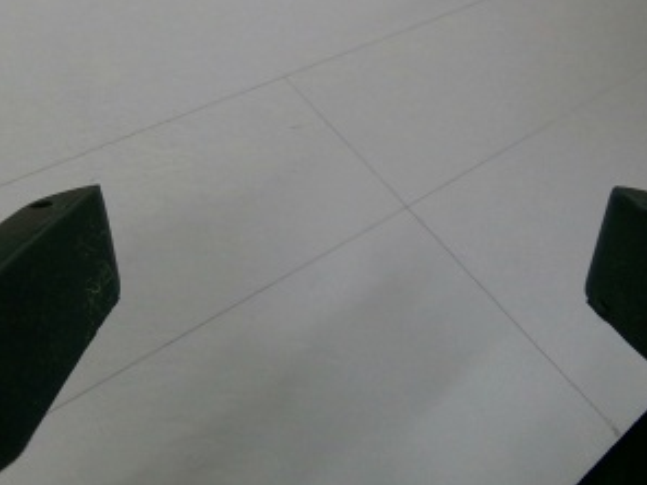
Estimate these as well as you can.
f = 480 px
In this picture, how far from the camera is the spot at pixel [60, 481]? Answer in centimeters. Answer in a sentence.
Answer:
From where the picture was taken, the spot at pixel [60, 481] is about 13.3 cm away.
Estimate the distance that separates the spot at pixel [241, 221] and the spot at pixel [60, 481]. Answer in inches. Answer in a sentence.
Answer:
The direct distance between the spot at pixel [241, 221] and the spot at pixel [60, 481] works out to 4.0 in.
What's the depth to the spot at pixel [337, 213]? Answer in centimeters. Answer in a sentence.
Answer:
In this image, the depth of the spot at pixel [337, 213] is roughly 19.1 cm.
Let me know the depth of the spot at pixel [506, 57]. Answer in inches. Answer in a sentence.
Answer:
Seen from the camera, the spot at pixel [506, 57] lies at a depth of 10.1 in.
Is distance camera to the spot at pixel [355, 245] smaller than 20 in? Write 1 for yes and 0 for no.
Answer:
1
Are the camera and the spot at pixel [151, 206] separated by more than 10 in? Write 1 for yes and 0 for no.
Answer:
0
